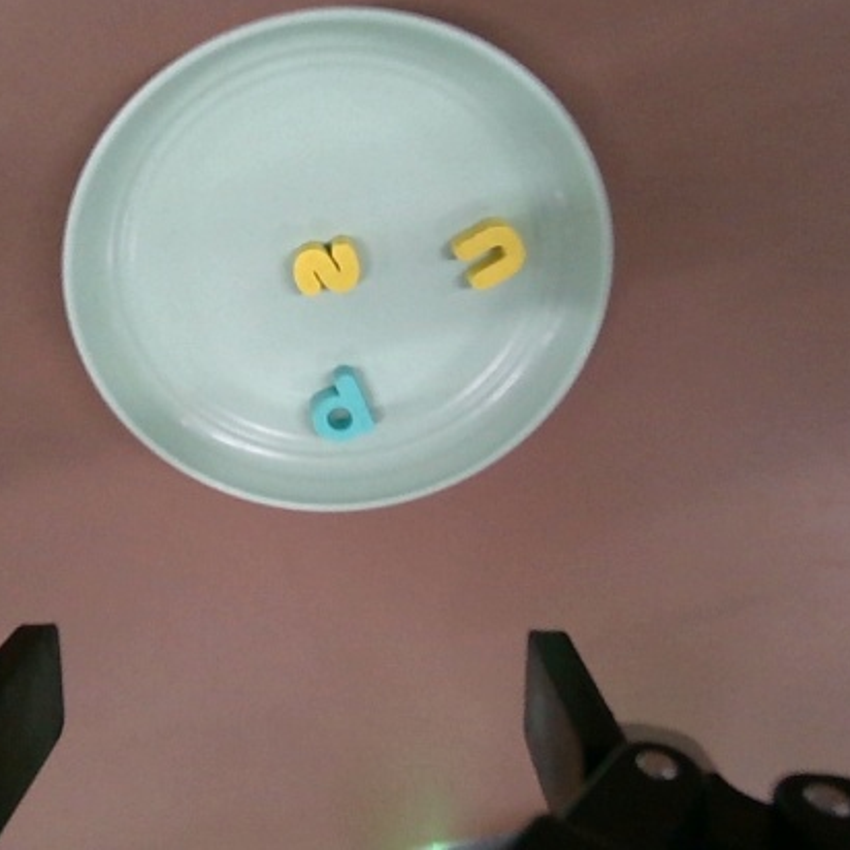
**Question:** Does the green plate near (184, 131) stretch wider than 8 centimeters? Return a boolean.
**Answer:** True

